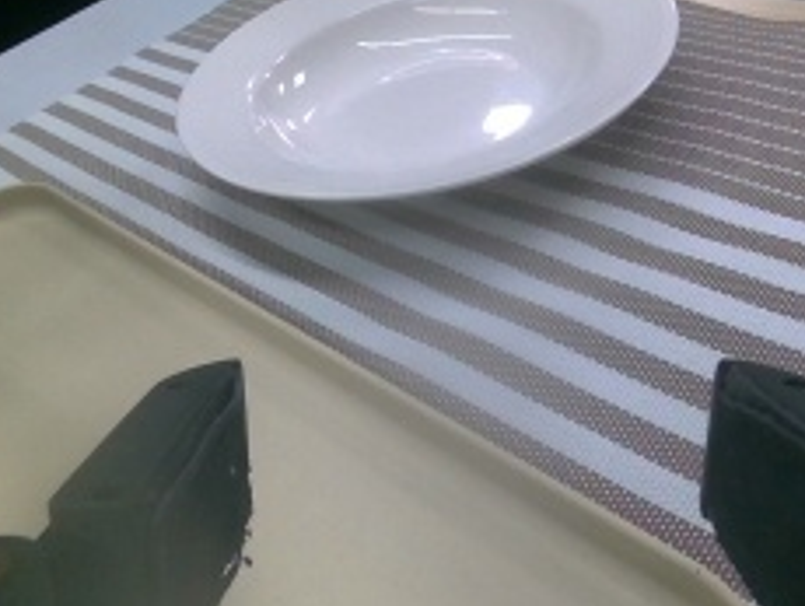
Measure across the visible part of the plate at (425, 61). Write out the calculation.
True size: about 20.3 cm
Edge pixels: (178, 127), (677, 16)
Apparent size = sqrt((677 - 178)^2 + (127 - 16)^2) = 511 px
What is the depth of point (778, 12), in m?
0.381
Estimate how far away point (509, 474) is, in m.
0.199
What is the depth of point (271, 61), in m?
0.361
